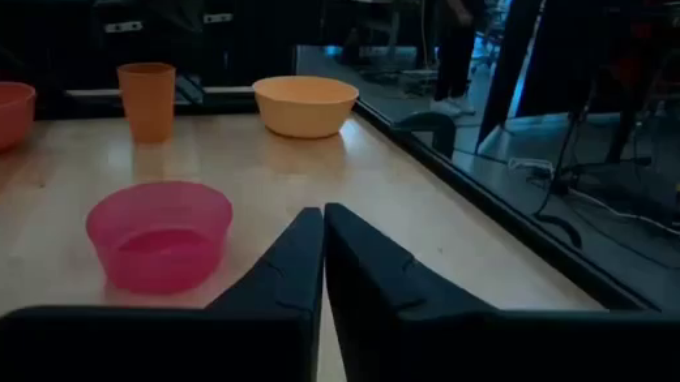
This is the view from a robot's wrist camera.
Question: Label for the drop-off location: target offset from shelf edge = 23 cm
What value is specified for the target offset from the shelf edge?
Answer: 23 cm

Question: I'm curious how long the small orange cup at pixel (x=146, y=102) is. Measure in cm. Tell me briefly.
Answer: Measured along its longest side, the small orange cup at pixel (x=146, y=102) is about 11.8 centimetres.

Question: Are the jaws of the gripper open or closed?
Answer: The gripper is closed, with its jaws meeting in the middle.

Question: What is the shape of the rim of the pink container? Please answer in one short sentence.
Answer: The rim of the pink container is round.

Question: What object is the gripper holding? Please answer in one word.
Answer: Nothing

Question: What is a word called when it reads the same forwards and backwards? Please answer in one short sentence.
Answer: Such a word is called a palindrome.

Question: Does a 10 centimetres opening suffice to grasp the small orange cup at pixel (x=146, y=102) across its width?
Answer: yep

